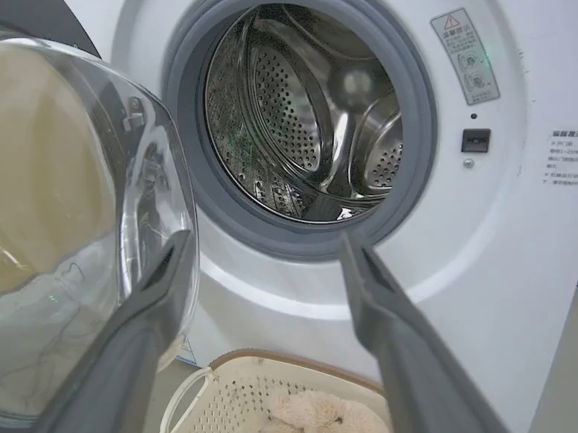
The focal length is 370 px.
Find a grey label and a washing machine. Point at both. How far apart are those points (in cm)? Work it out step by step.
Grey label: pixel (464, 57), depth ≈ 31.1 cm
Washing machine: pixel (500, 200), depth ≈ 34.3 cm
Difference across the image ≈ 13.4 cm
Depth difference = 34.3 - 31.1 = 3.2 cm
Distance = sqrt(difference across the image^2 + depth difference^2) = sqrt(13.4^2 + 3.2^2) = 13.8 cm
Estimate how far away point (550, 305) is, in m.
0.356
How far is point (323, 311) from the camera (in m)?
0.517
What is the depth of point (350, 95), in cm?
75.7
